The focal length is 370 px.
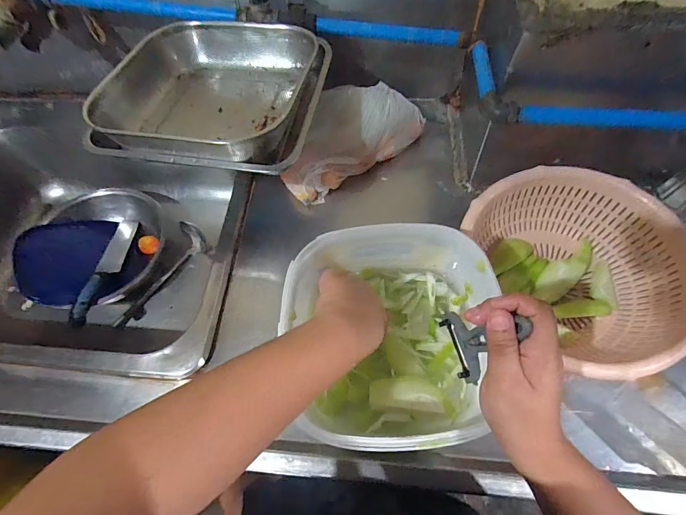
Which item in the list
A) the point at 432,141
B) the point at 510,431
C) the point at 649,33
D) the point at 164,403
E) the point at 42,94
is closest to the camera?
the point at 164,403

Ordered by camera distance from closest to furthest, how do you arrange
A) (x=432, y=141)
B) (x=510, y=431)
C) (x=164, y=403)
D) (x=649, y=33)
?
(x=164, y=403) → (x=510, y=431) → (x=649, y=33) → (x=432, y=141)

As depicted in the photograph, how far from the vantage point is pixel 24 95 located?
770 mm

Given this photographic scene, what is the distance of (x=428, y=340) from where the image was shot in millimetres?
447

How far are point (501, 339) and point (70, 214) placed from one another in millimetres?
922

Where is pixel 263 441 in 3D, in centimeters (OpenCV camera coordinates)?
(-5.5, 12.8, 25.7)

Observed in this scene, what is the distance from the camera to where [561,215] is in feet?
1.81

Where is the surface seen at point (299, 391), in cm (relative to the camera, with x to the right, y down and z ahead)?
(-3.3, 10.0, 27.7)

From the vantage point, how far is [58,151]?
0.84 metres

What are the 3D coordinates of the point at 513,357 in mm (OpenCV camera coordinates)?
(123, 72, 268)

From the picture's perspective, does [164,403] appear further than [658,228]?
No

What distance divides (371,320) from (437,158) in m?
0.42

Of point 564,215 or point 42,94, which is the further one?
point 42,94

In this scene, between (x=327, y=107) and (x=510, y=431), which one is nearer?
(x=510, y=431)

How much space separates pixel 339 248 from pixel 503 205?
0.27 m

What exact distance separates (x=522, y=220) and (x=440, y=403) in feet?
1.03

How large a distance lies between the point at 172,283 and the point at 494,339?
0.69m

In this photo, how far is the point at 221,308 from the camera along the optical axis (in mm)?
560

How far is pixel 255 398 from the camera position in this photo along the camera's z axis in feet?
0.84

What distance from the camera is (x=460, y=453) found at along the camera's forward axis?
0.48 m

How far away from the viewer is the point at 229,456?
23.8 centimetres

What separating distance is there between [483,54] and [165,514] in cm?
60.9

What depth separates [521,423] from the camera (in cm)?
26.4
